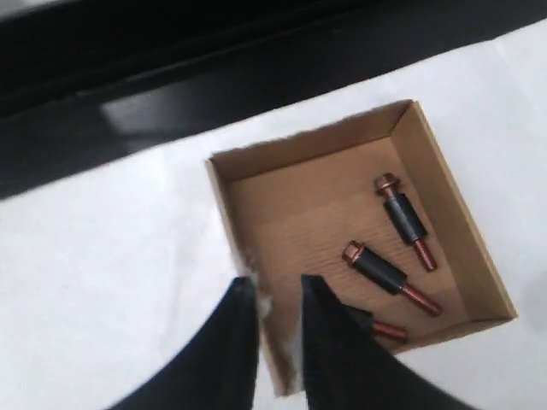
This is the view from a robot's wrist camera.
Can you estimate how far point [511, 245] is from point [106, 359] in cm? approx. 30.7cm
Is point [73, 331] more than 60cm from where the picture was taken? no
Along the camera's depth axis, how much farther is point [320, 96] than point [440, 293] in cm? approx. 5.2cm
